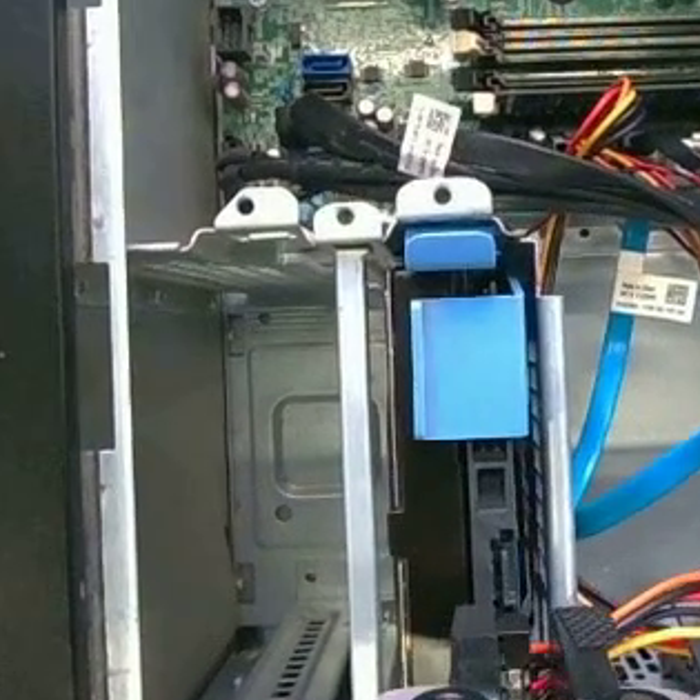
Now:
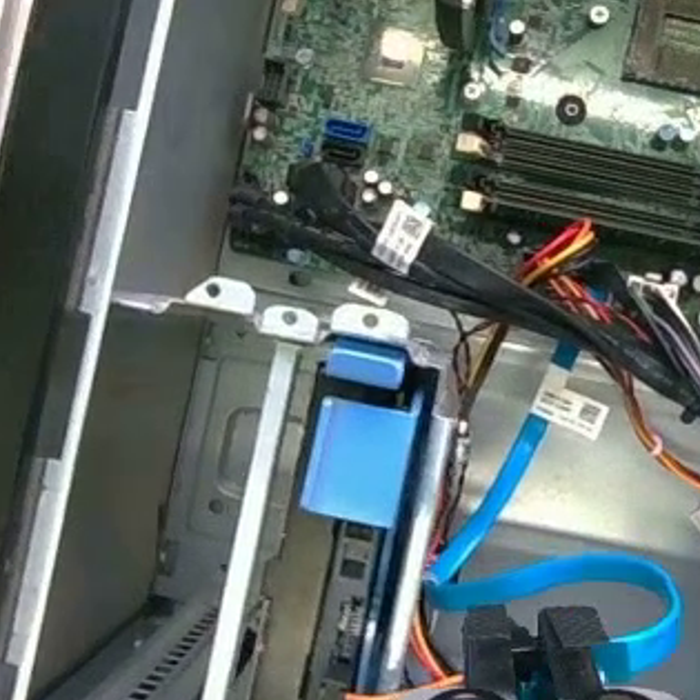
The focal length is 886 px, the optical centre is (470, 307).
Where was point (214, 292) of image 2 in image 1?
[247, 207]
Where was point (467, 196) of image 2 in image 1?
[478, 99]
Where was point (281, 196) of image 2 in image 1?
[273, 151]
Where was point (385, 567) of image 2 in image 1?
[530, 486]
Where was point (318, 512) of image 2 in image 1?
[438, 438]
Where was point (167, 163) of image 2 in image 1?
[145, 110]
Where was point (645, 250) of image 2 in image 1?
[679, 117]
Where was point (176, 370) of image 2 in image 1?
[205, 370]
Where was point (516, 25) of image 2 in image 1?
out of view
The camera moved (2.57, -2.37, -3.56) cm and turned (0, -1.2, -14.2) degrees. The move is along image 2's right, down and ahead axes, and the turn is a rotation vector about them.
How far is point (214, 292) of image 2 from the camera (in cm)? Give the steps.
In image 1: (247, 207)
Lens distortion: small
Corrected for the turn = (247, 207) rotated by (0, 1.2, 14.2) degrees = (298, 158)
Shift in y = 158 - 292 = -134 px
Pixels from centre = 158 - 307 = -149 px
Depth = (focal length * move down - pixels from centre * move ahead) / shift = (886 * (-2.37) - (-149) * (-3.56)) / (-134) = (-2099.82 - 530.44) / (-134) = -2630.26 / (-134) = 19.6 cm
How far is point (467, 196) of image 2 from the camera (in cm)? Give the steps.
In image 1: (478, 99)
Lens distortion: small
Corrected for the turn = (478, 99) rotated by (0, 1.2, 14.2) degrees = (547, 109)
Shift in y = 109 - 196 = -87 px
Pixels from centre = 109 - 307 = -198 px
Depth = (focal length * move down - pixels from centre * move ahead) / shift = (886 * (-2.37) - (-198) * (-3.56)) / (-87) = (-2099.82 - 704.88) / (-87) = -2804.7 / (-87) = 32.2 cm
